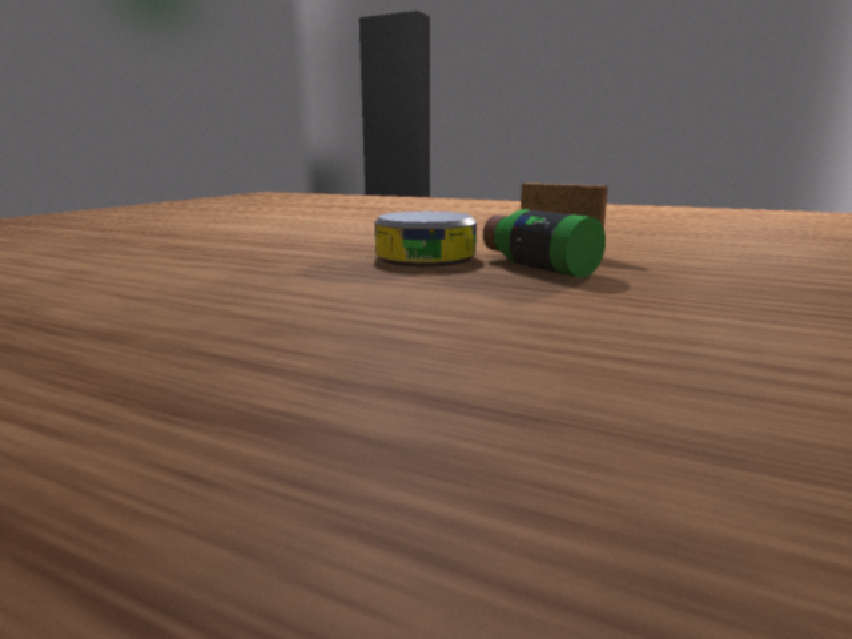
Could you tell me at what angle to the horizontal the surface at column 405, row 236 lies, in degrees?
90°
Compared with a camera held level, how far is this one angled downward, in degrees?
17°
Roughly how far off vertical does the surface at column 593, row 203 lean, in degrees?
0°
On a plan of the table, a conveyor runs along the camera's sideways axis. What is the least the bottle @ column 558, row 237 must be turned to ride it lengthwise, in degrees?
54°
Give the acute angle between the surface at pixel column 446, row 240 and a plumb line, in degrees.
0°
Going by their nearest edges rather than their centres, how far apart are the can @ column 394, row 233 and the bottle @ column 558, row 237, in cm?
0.6 cm
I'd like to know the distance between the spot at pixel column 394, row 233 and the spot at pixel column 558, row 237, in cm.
12.6 cm
